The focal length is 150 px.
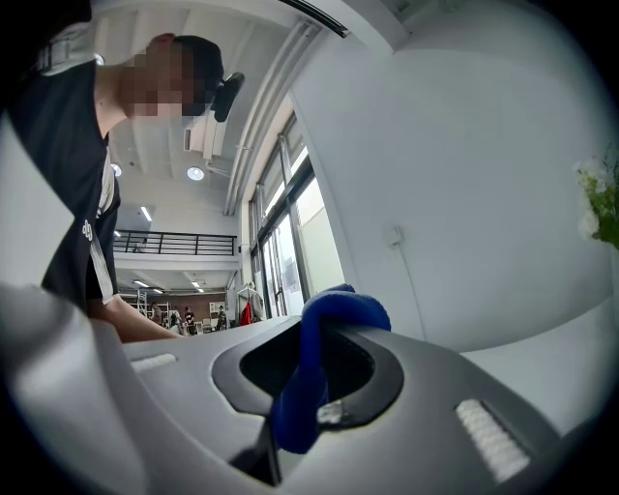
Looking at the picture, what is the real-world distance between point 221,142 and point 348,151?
12.064 ft

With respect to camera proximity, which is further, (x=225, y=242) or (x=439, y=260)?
(x=225, y=242)

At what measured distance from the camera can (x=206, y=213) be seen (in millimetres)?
4139

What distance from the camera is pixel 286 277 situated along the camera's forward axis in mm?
2127

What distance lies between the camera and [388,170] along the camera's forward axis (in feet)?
2.119

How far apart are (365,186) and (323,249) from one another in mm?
865

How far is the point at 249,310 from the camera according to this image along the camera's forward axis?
249.8cm

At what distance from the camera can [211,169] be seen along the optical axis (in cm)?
332.6

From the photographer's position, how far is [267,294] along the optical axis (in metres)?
2.837

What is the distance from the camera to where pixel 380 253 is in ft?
2.275

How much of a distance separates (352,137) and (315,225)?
0.976 metres

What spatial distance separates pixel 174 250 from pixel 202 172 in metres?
2.391

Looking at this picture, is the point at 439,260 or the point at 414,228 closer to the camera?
the point at 439,260

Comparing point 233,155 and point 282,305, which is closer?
point 282,305

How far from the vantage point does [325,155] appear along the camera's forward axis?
104.5 cm

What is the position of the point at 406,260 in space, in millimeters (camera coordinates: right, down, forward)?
(421, 70, 585)

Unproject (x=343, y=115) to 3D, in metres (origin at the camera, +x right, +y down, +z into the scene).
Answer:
(0.236, -0.958, 0.866)
